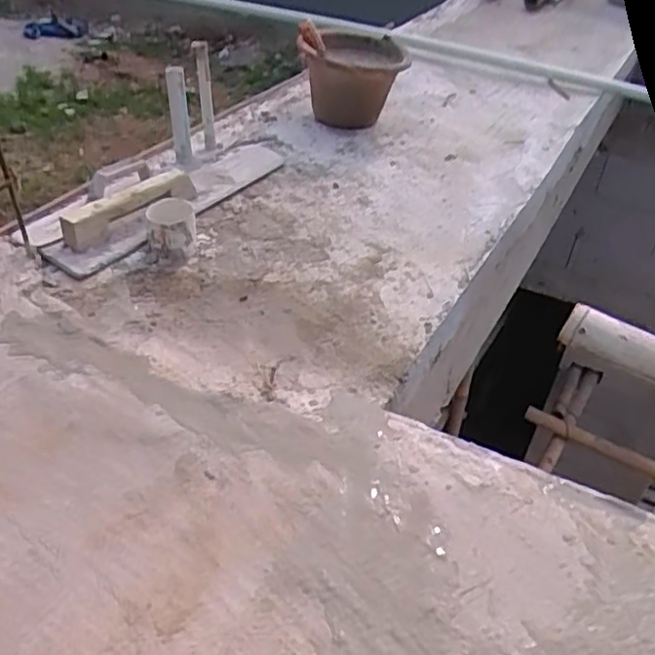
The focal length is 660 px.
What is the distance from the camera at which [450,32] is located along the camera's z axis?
2.227m

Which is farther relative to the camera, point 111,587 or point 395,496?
point 395,496

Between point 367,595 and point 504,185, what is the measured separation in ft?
3.116

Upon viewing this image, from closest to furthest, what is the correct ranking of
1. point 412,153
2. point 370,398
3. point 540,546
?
point 540,546
point 370,398
point 412,153

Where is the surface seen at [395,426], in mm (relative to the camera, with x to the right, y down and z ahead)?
(84, 122, 818)

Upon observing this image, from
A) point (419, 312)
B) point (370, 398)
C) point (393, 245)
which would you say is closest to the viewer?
point (370, 398)

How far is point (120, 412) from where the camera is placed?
2.606 ft

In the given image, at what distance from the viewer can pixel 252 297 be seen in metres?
1.018

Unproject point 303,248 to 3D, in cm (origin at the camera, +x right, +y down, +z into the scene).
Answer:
(-4.1, -13.7, 114.4)

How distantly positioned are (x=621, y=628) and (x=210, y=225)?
34.02 inches

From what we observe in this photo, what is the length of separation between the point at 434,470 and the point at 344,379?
18.9 centimetres

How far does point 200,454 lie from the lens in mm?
748

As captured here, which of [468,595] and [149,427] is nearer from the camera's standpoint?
[468,595]

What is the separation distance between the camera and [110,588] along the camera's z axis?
624mm

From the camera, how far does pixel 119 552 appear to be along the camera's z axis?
0.658 metres

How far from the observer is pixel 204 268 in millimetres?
1074

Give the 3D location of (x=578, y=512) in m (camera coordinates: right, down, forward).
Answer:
(0.275, 0.202, 0.726)

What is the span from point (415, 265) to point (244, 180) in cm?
39.4

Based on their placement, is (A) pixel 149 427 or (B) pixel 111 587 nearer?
(B) pixel 111 587

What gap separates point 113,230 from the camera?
3.689ft

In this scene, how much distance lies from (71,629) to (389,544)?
0.306 meters

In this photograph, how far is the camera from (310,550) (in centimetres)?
66.2

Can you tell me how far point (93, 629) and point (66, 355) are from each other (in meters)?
0.380
